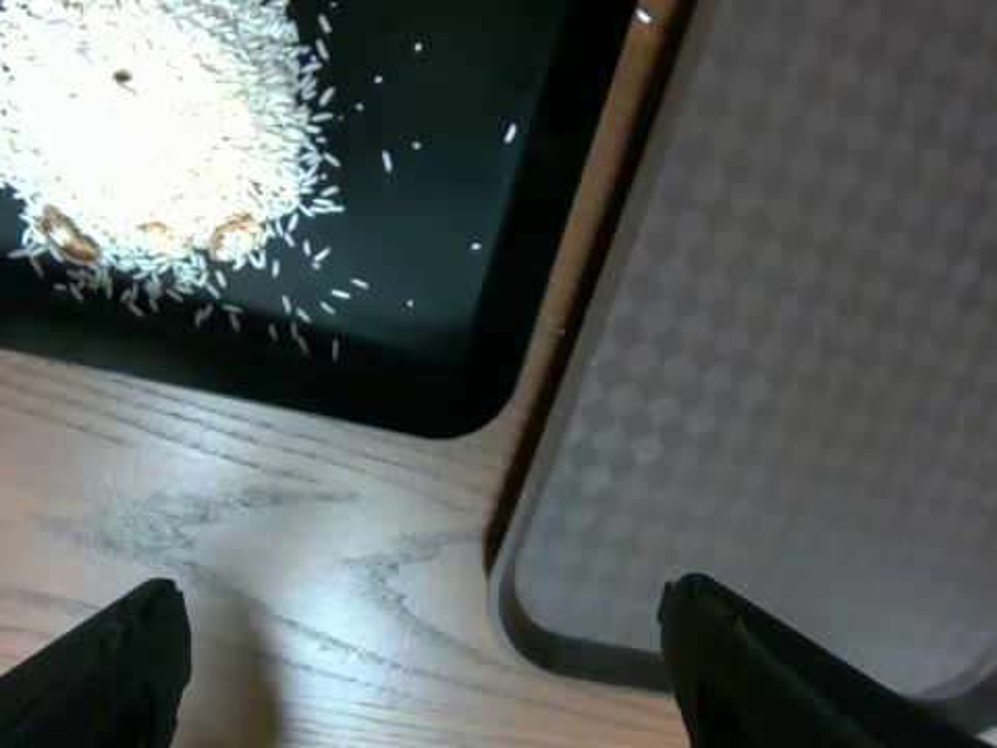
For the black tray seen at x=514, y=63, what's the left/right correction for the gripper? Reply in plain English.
3.2 centimeters right to line up with the black tray seen at x=514, y=63.

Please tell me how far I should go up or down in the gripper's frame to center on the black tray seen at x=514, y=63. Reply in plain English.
A correction of 6.7 centimeters up.

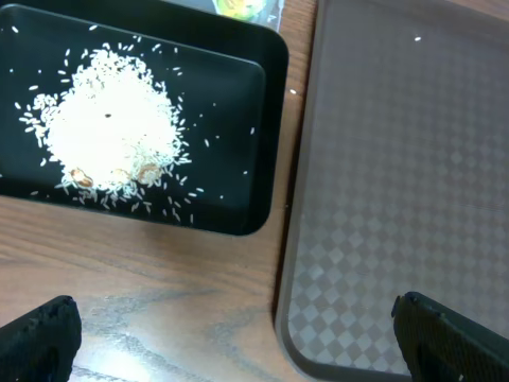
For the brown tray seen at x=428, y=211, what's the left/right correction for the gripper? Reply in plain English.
19.3 centimeters right to line up with the brown tray.

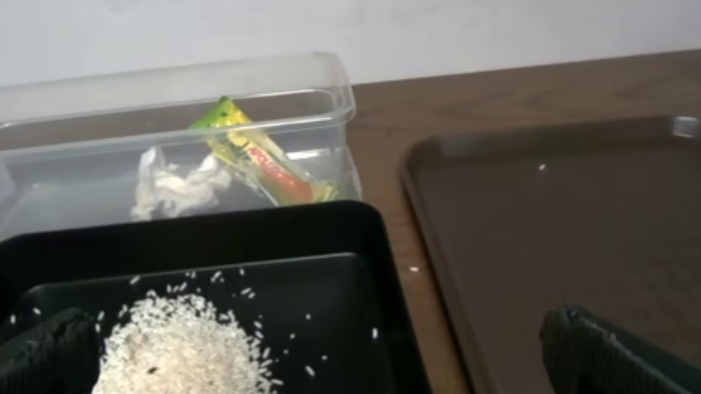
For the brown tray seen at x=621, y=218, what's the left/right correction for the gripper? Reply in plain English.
22.5 centimeters right to line up with the brown tray seen at x=621, y=218.

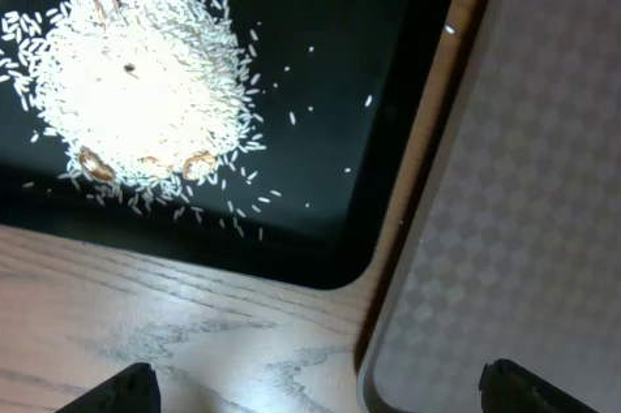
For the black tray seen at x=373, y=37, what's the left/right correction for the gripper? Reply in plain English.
3.1 centimeters right to line up with the black tray.

